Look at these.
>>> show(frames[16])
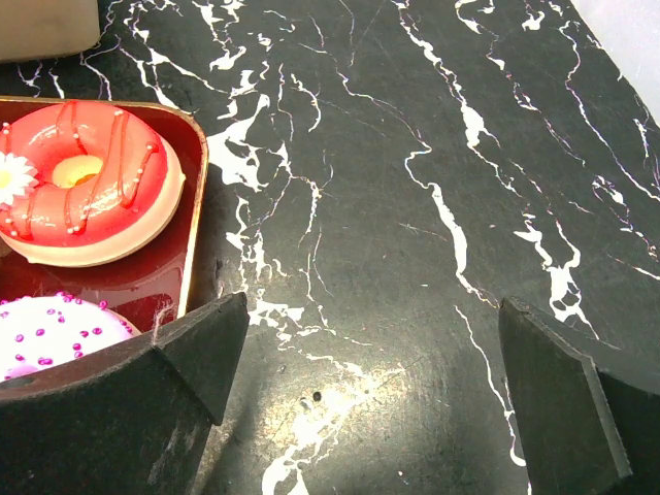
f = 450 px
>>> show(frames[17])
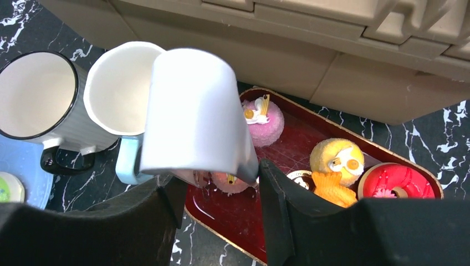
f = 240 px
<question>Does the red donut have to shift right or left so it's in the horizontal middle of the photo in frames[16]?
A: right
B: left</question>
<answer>A: right</answer>
